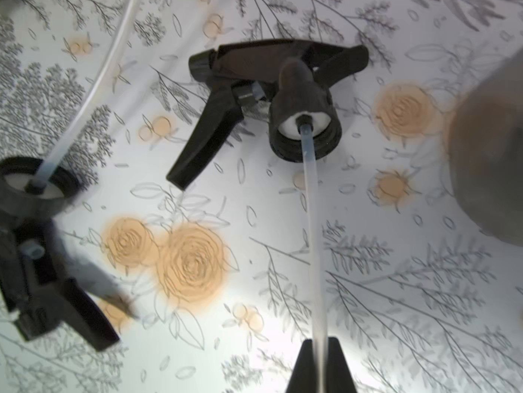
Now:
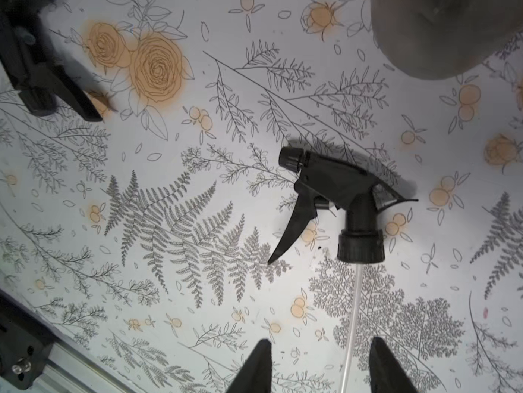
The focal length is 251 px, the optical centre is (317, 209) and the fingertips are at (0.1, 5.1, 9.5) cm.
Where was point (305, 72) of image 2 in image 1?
[380, 249]
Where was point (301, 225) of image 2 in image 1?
out of view
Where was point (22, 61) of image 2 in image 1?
[25, 281]
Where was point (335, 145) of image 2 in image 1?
[433, 335]
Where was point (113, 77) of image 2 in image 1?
[136, 278]
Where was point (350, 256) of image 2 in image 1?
out of view
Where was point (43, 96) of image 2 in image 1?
[44, 317]
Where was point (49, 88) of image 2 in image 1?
[53, 310]
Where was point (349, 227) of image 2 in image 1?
out of view
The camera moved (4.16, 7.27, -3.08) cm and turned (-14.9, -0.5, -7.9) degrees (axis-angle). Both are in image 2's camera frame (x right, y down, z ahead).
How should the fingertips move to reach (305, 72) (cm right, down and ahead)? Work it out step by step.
Match in image 1: (380, 249)
Lens distortion: small, but non-square pixels can throw off triangulation
Estimated depth ≈ 16.3 cm
Right of the camera ≈ -0.8 cm
Down from the camera ≈ -8.3 cm
From the fingertips = (right, down, depth) − fingertips = (-0.8, -8.3, 16.3) − (0.1, 5.1, 9.5) = (-0.9, -13.4, 6.8) cm
Would the fingertips close on that exact spot? no
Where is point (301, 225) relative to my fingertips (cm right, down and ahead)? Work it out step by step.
Match in image 1: out of view, so can't triangulate
Estimated depth ≈ 17.5 cm
Right of the camera = (x − centre x) × depth / focal length = (301 − 317) × 17.5 / 251 = -1.1 cm
Down from the camera = (y − centre y) × depth / focal length = (225 − 209) × 17.5 / 251 = 1.1 cm
From the fingertips = (right, down, depth) − fingertips = (-1.1, 1.1, 17.5) − (0.1, 5.1, 9.5) = (-1.2, -4.0, 8.0) cm
Would the fingertips close on that exact spot? no
